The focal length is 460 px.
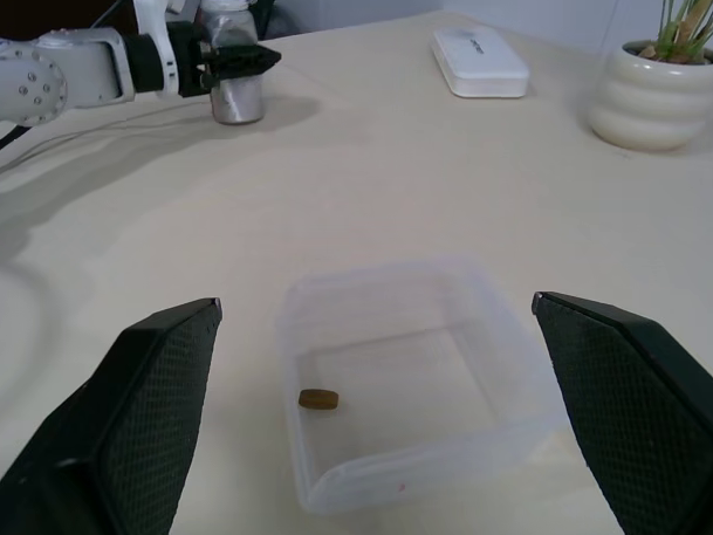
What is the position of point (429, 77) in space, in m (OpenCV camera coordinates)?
(0.092, -0.242, 0.587)

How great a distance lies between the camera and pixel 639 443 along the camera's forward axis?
6.9cm

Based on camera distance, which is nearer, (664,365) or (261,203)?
(664,365)

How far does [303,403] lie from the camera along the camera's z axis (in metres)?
0.221

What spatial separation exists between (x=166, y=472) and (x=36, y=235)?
0.339 m

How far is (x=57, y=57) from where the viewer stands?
1.101 feet

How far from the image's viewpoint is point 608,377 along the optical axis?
0.077m

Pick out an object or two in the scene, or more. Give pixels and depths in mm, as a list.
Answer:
- open-mouthed jar (235, 88): 440 mm

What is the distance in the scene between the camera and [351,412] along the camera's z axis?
0.721 ft

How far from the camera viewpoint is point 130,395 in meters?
0.062

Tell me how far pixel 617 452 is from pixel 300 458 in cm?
14.6

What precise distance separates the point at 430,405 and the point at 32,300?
0.250 meters

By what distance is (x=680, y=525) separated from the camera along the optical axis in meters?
0.061

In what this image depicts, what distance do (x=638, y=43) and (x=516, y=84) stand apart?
12.4 cm

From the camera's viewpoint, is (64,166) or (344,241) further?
(64,166)

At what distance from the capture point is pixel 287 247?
0.320m

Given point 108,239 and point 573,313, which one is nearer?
point 573,313

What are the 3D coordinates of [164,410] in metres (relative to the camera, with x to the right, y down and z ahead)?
(-0.030, 0.022, 0.071)
